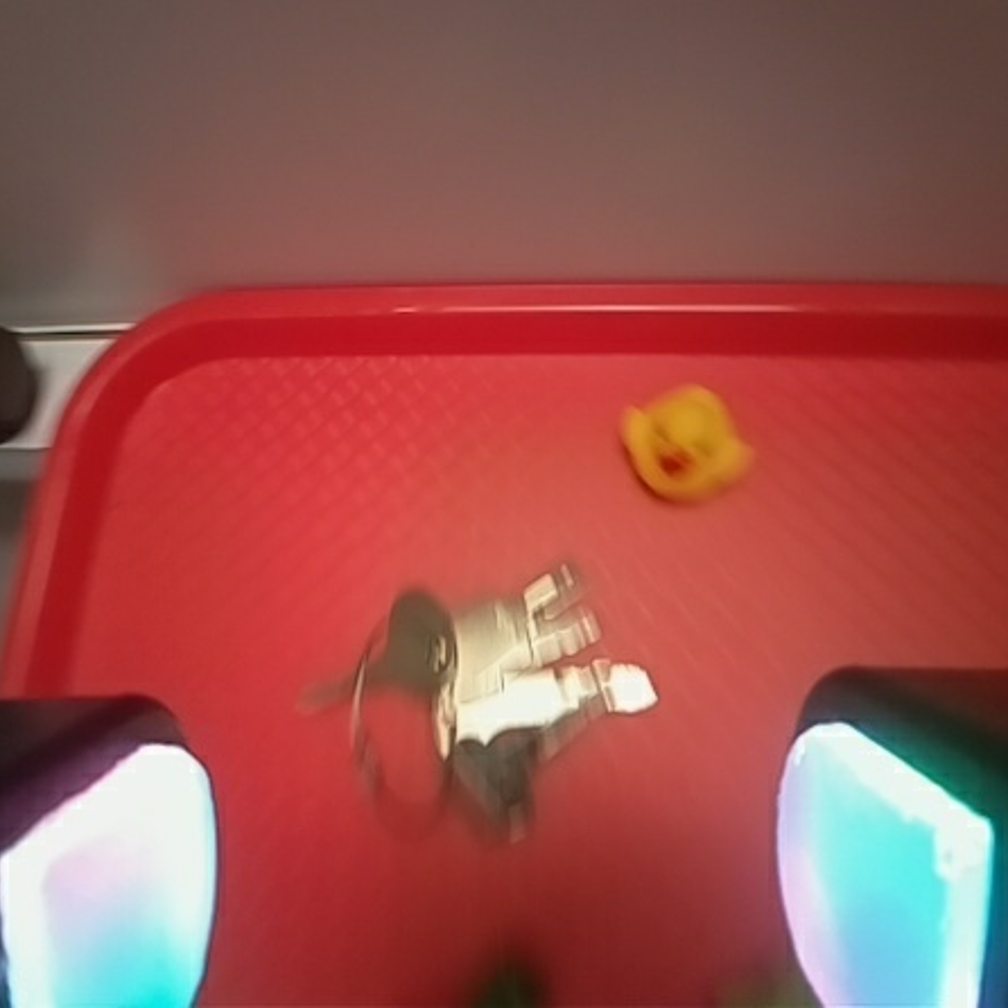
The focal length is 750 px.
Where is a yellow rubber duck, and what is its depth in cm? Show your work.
Position in the image: (685, 448)
Endpoints: (635, 469), (730, 422)
Size in pixels = sqrt((730 - 635)^2 + (469 - 422)^2) = 106 px
True size: about 3.1 cm
Distance from the camera = focal length * true size / size in pixels = 750 * 3.1 / 106 = 21.9 cm
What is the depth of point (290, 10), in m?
0.181
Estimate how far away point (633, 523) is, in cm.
23.0
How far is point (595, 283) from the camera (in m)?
0.250
